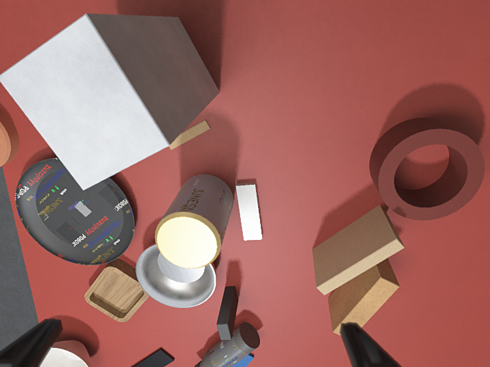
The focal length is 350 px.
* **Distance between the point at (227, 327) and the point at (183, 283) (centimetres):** 10.7 cm
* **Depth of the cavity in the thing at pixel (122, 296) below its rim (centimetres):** 1.2 cm
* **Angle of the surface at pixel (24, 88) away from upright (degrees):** 90 degrees
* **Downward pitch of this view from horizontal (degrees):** 65 degrees
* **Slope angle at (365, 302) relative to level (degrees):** 1 degree
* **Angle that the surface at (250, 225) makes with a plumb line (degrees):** 90 degrees
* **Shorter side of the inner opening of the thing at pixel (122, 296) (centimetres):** 6.4 cm
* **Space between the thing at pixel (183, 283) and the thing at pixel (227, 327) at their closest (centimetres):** 1.9 cm
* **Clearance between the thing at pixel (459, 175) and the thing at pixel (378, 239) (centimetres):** 1.5 cm
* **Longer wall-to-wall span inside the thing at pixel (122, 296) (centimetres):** 7.9 cm
